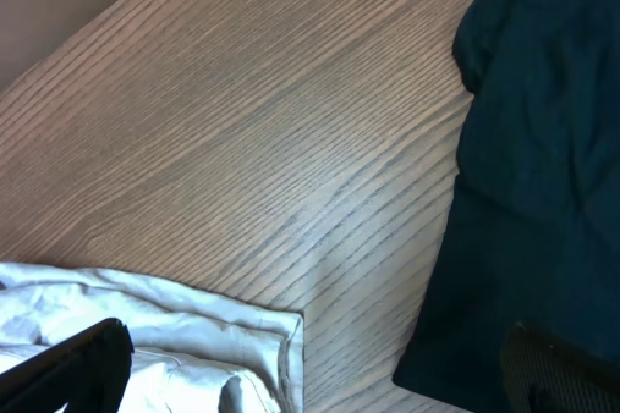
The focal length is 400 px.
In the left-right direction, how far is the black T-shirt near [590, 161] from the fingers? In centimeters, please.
18.2cm right

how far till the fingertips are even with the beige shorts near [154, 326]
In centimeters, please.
16.4cm

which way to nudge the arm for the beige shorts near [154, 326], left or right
left

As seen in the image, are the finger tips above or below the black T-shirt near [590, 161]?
below

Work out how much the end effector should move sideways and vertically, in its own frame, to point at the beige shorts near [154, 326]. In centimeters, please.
12.6cm left / 14.8cm down

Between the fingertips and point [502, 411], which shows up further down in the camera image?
point [502, 411]

